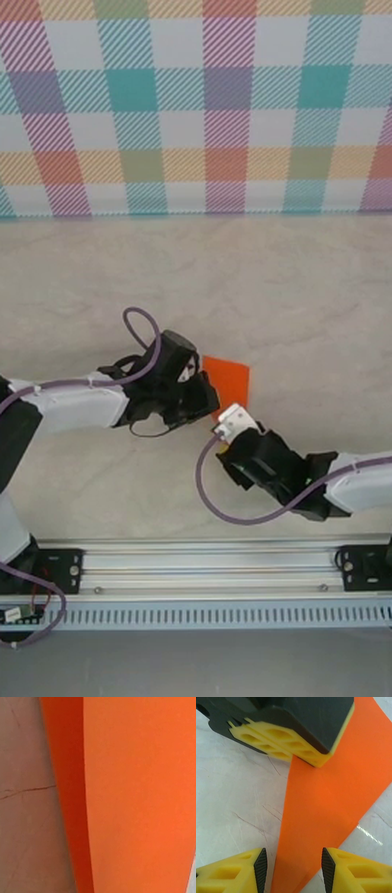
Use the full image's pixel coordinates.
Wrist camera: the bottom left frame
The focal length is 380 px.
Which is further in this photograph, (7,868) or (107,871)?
(107,871)

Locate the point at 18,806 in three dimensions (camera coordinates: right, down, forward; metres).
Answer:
(-0.021, 0.003, 0.101)

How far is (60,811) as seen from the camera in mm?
109

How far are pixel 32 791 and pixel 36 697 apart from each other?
0.02m

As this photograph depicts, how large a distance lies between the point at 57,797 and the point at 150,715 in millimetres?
42

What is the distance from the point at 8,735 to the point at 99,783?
0.03 metres

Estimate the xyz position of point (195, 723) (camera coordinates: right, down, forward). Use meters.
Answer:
(0.035, -0.026, 0.139)

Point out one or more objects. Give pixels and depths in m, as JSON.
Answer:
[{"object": "orange paper plane", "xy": [141, 766], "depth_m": 0.126}]

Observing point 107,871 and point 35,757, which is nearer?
point 35,757

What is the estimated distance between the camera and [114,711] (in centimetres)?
11.5

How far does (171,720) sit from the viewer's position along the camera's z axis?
0.13 m

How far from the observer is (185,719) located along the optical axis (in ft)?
0.44

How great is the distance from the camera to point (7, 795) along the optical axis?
3.87 inches

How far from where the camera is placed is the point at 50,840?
109mm

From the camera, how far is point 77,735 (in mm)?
108

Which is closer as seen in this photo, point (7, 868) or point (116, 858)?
point (7, 868)

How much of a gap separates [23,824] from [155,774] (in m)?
0.05

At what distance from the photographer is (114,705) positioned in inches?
4.53
